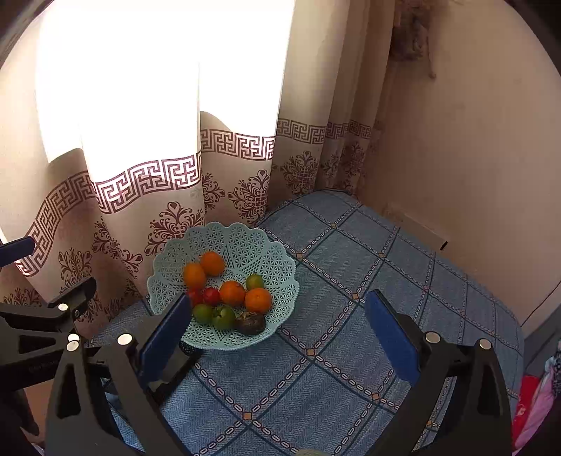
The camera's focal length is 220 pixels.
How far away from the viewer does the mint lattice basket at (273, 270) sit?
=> It's roughly 34.3 cm from the lens.
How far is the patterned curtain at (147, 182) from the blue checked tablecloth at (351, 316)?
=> Roughly 37.2 cm.
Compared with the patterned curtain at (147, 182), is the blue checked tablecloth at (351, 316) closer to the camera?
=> no
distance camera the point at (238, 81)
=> Approximately 29.9 cm.
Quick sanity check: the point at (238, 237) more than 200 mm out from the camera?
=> yes
